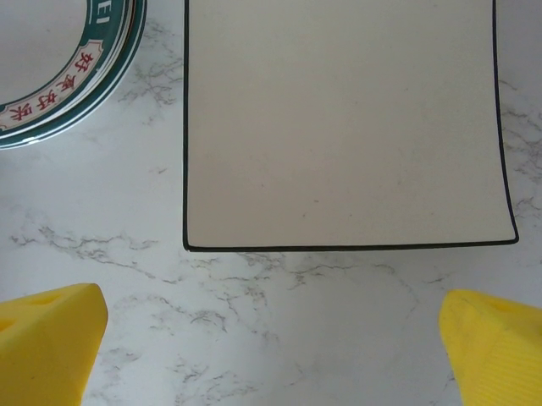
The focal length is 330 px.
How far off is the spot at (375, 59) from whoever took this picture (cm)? 24.1
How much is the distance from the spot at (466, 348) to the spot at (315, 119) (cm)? 18.2
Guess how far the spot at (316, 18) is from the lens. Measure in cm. 24.6
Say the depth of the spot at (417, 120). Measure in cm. 23.5
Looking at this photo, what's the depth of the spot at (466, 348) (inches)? 3.3
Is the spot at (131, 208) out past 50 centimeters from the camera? No.
